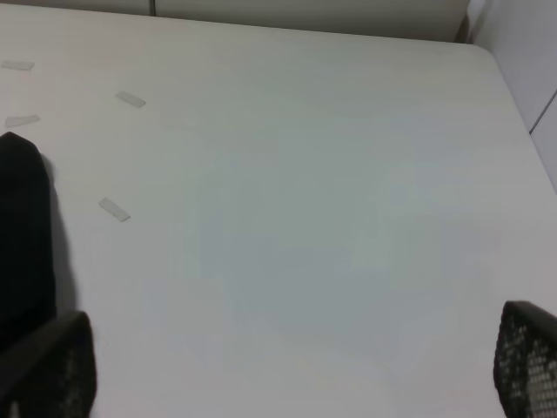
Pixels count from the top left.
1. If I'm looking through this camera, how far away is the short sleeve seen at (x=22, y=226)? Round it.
41 cm
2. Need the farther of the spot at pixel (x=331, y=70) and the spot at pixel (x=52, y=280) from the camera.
the spot at pixel (x=331, y=70)
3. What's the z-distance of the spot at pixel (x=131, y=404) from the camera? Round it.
34 cm
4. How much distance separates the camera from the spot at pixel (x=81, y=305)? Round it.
39 cm
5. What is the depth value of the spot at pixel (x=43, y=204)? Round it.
43 cm
